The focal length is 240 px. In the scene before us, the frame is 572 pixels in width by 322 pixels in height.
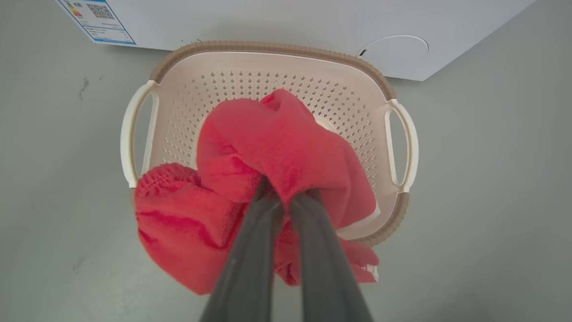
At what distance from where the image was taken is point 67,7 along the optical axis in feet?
1.042

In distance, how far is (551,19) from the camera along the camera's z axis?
0.606 meters

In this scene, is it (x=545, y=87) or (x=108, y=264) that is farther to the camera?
(x=545, y=87)

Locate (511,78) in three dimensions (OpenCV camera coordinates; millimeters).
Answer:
(547, -200, 540)

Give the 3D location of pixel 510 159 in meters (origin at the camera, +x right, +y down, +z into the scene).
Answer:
(0.487, -0.003, 0.494)

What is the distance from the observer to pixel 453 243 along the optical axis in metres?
0.441

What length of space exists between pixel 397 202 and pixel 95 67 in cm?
53.0

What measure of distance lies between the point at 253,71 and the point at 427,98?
0.386 meters

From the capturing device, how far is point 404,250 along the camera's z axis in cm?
42.8

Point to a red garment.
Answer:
(273, 141)

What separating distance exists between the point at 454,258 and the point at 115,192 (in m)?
0.595

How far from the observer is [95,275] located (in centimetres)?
35.2

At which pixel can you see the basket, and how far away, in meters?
(273,46), 0.296 meters

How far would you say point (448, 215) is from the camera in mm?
451

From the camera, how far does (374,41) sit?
35.8 cm

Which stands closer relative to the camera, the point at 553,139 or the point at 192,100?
the point at 192,100

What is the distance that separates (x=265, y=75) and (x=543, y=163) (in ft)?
2.119

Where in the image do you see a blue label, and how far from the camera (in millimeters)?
(90, 15), 331 millimeters

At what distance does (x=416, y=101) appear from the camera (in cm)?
49.3

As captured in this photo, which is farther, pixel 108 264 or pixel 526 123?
pixel 526 123
